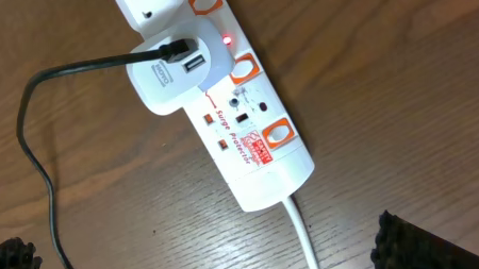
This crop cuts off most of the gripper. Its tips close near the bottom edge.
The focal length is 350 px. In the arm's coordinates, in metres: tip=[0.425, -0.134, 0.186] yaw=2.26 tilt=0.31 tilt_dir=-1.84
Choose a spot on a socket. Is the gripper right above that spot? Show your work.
Socket: at (251, 143)
Going straight down, the gripper lands at: (231, 138)
Gap right in the image ≈ 0.014 m
Gap up in the image ≈ -0.003 m
Image right, in the arm's axes = (cos(yaw), sin(yaw)) = (cos(2.26), sin(2.26)) = (-0.636, 0.772)
Image up, in the arm's axes = (-sin(yaw), cos(yaw)) = (-0.772, -0.636)
Move = gap right · image right + gap up · image up = 0.014 · (-0.636, 0.772) + (-0.003) · (-0.772, -0.636) = (-0.007, 0.013) m
New position = tip + move = (0.425, -0.134) + (-0.007, 0.013) = (0.418, -0.121) m
Length of the move = √((-0.007)² + 0.013²) = 0.015 m
Lined up (within 0.02 m)? 0.015 < 0.02, so yes
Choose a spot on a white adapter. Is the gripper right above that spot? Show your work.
White adapter: at (166, 79)
Going straight down, the gripper lands at: (231, 138)
Gap right in the image ≈ -0.041 m
Gap up in the image ≈ 0.044 m
Image right, in the arm's axes = (cos(yaw), sin(yaw)) = (cos(2.26), sin(2.26)) = (-0.636, 0.772)
Image up, in the arm's axes = (-sin(yaw), cos(yaw)) = (-0.772, -0.636)
Move = gap right · image right + gap up · image up = -0.041 · (-0.636, 0.772) + 0.044 · (-0.772, -0.636) = (-0.008, -0.060) m
New position = tip + move = (0.425, -0.134) + (-0.008, -0.060) = (0.417, -0.194) m
Length of the move = √((-0.008)² + (-0.060)²) = 0.061 m
Lined up (within 0.02 m)? 0.061 ≥ 0.02, so no
